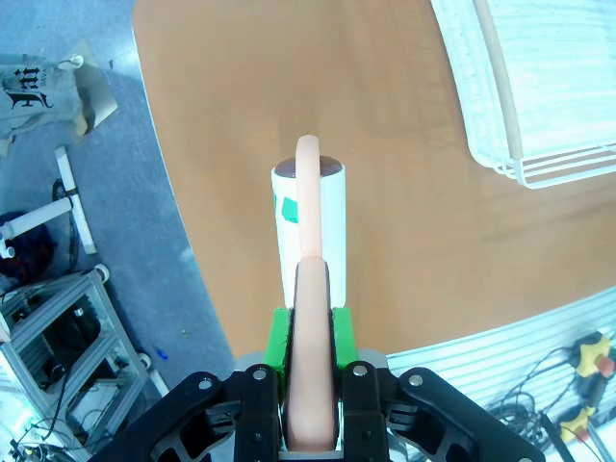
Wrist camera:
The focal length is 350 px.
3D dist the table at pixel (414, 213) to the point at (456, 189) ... 6.5 centimetres
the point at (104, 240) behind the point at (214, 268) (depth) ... 90.0 centimetres
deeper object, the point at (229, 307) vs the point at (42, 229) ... The point at (42, 229)
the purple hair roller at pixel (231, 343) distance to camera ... Can't see any purple hair roller
